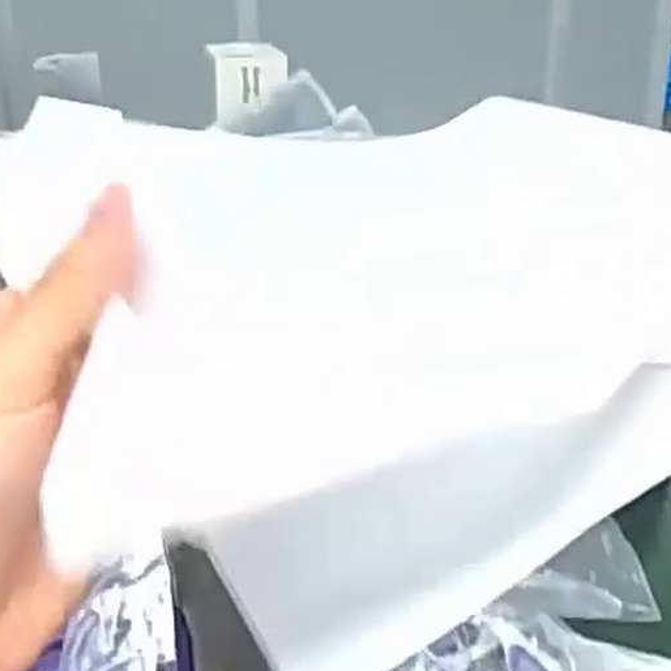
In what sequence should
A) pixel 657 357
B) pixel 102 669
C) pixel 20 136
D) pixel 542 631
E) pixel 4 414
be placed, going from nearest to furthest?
1. pixel 4 414
2. pixel 657 357
3. pixel 20 136
4. pixel 102 669
5. pixel 542 631

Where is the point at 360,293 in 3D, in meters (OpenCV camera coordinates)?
(0.007, -0.012, 0.275)

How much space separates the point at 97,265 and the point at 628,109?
2.774 meters

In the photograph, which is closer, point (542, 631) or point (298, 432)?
point (298, 432)

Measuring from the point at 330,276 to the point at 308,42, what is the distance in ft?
7.904

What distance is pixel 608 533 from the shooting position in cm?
85.9

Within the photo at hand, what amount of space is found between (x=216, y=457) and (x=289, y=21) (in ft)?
8.007

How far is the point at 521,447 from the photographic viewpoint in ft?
0.820

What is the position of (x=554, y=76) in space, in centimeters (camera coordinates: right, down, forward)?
(57.4, -68.2, 266.1)

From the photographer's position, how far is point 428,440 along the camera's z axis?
0.834ft

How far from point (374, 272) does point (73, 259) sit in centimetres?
8.6

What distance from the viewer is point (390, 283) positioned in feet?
0.910

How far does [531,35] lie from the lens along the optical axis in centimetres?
260.8

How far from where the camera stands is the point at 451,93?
263.8cm

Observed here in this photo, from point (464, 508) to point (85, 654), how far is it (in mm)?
393

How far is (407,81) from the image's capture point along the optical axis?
2634 mm

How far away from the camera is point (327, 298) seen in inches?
10.75

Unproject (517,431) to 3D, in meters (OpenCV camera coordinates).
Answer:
(0.046, 0.024, 0.251)

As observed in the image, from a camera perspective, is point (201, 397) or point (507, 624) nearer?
point (201, 397)

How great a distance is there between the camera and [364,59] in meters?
2.600

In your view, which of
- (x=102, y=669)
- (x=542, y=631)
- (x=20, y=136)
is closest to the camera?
(x=20, y=136)

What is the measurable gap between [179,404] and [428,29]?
97.87 inches

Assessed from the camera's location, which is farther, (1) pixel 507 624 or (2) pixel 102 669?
(1) pixel 507 624
